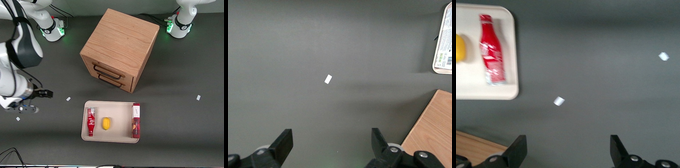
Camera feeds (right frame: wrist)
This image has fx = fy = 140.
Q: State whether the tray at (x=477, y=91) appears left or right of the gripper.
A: left
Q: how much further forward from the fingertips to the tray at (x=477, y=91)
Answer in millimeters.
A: about 295 mm
